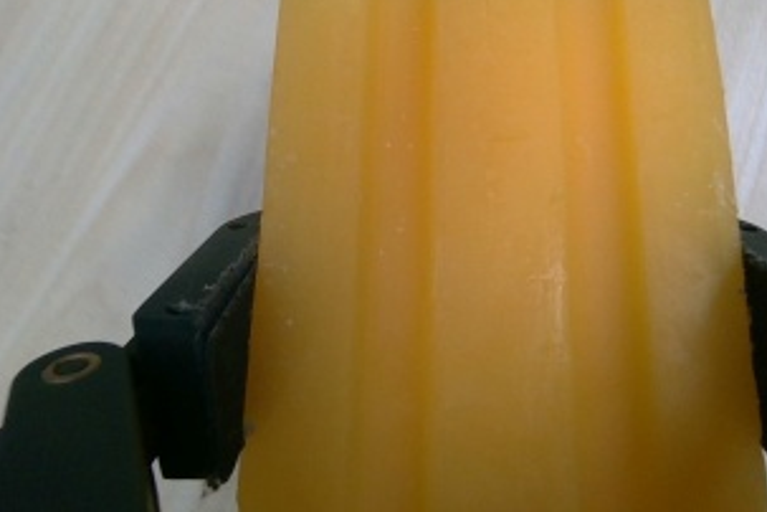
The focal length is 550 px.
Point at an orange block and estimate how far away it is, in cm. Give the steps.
Pixel: (494, 234)
Opposite edges: (261, 224), (737, 224)
Size in pixels = 737 - 261 = 476 px
Actual size ≈ 6.7 cm
Distance from the camera = focal length * actual size / size in pixels = 550 * 6.7 / 476 = 7.7 cm
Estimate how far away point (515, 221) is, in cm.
7.6
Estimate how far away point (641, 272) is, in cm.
7.4
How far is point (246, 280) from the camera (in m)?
0.076
